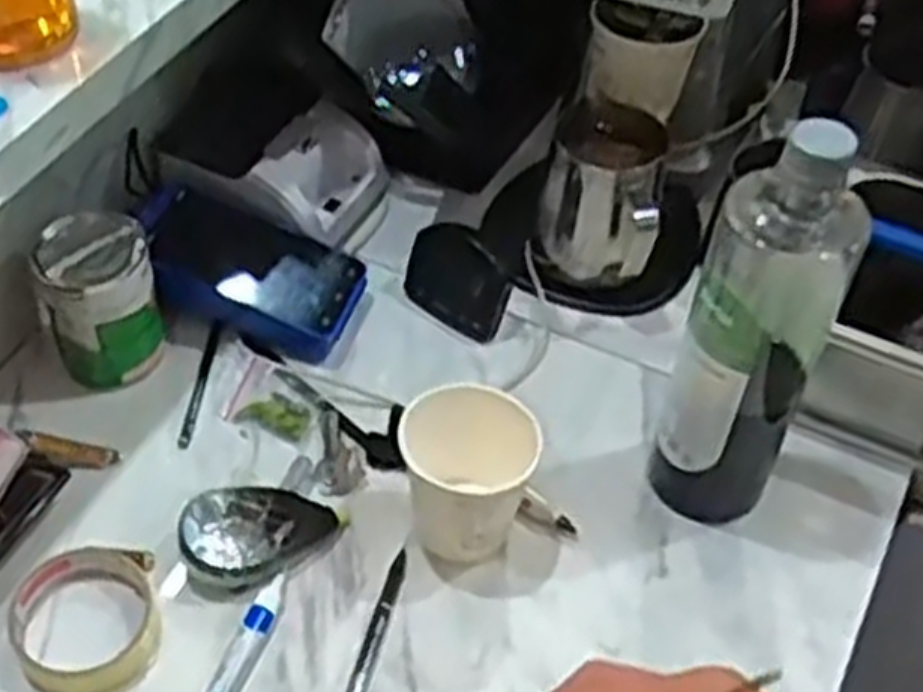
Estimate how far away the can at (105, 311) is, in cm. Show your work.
Edge pixels: (80, 211), (114, 388)
True size ≈ 12.1 cm
Size in pixels = √((114 − 80)² + (388 − 211)²) = 180 px
Focal length ≈ 1190 px
Distance = focal length × true size ÷ size in pixels = 1190 × 12.1 ÷ 180 = 80.0 cm
